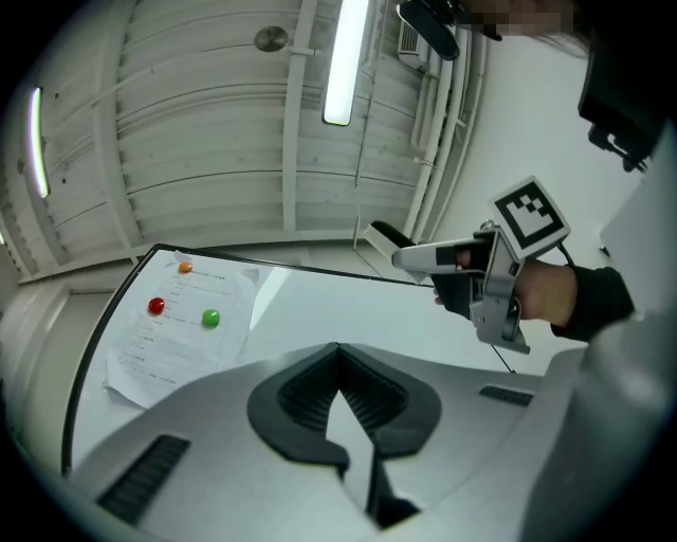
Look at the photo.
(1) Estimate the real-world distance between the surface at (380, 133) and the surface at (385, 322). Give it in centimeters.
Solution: About 163.6 centimeters
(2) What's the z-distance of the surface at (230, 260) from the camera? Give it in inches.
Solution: About 13.6 inches
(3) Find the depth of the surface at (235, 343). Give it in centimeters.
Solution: About 21.3 centimeters
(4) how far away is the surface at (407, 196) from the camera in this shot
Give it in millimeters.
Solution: About 1713 millimeters
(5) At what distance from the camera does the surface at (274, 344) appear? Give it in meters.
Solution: About 0.241 meters
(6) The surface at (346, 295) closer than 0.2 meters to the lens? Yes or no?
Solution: No
